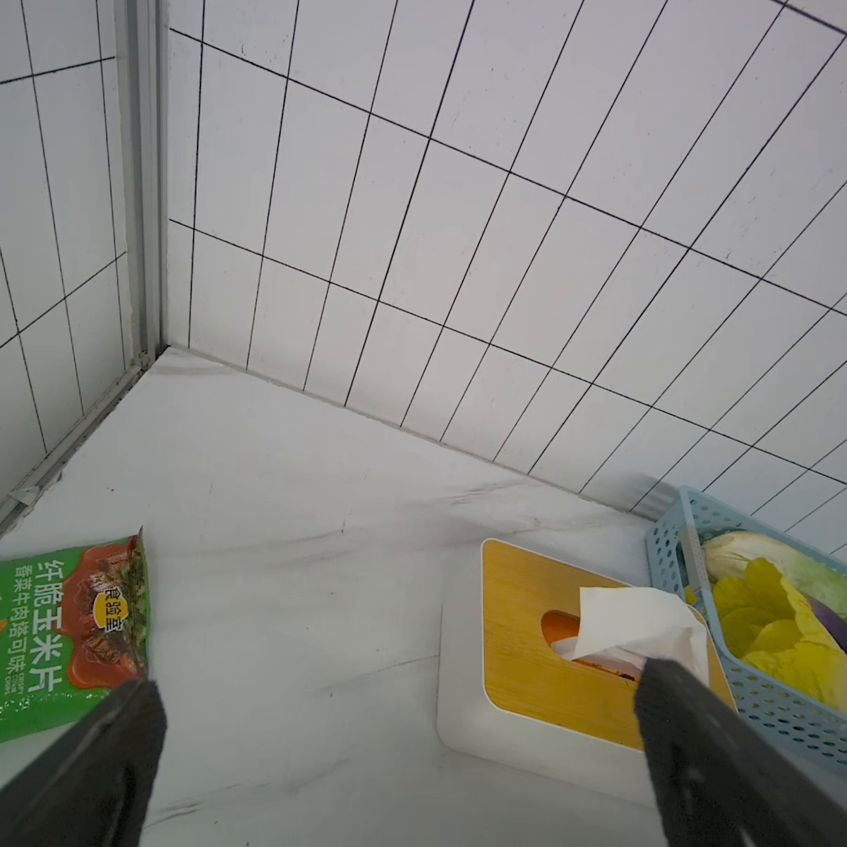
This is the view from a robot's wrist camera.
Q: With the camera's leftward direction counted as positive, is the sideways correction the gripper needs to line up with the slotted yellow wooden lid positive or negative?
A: negative
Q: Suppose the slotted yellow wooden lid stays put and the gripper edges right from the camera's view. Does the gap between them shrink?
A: yes
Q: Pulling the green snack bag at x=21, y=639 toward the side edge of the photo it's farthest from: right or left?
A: right
